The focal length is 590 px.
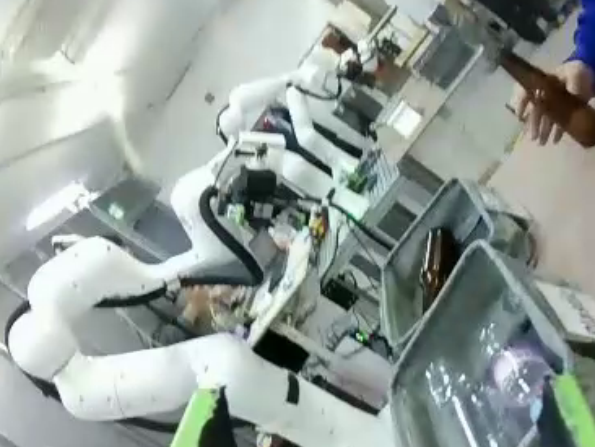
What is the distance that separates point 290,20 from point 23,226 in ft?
10.61

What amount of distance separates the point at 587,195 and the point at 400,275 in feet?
1.29

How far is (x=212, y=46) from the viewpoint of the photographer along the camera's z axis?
562.0cm

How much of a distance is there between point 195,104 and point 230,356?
16.762ft

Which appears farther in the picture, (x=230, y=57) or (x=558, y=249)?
(x=230, y=57)

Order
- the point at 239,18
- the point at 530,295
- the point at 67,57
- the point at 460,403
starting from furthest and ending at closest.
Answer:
the point at 239,18, the point at 67,57, the point at 460,403, the point at 530,295

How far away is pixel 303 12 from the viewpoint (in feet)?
18.25

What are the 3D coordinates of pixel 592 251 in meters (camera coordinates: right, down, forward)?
(0.336, 0.032, 0.608)

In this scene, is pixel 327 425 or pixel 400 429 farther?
pixel 327 425

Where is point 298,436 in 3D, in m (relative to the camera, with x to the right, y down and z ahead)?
(-0.005, 0.372, 0.979)

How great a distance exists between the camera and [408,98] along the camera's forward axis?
90.84 inches

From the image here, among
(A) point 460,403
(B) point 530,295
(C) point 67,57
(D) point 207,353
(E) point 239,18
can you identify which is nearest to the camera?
(B) point 530,295

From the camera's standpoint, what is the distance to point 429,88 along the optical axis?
88.23 inches

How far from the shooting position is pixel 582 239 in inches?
25.28

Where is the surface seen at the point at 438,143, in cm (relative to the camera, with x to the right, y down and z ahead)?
(84.6, -48.6, 344.6)

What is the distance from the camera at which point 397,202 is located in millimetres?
2420

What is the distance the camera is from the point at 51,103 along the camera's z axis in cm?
343.2

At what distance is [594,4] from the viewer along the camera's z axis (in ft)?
2.33

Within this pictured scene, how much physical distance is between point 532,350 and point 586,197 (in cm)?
25.2

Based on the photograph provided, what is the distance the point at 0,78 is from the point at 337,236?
1915 millimetres

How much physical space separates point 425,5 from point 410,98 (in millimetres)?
2714

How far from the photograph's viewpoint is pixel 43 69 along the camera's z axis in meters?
3.14

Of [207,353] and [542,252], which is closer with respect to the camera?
[542,252]
